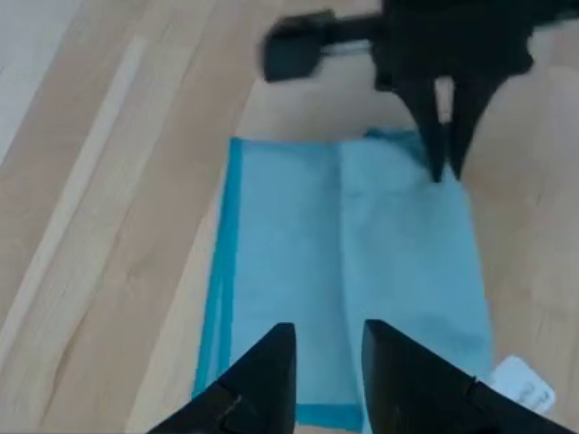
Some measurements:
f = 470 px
Suppose the small white tag at (518, 383) gets nudged to the left in the picture; would it end up more centred?
(A) no
(B) yes
Answer: (B) yes
Suppose the lens faces south horizontally: is the small white tag at (518, 383) more to the west or east of the image centre?
(A) east
(B) west
Answer: (B) west
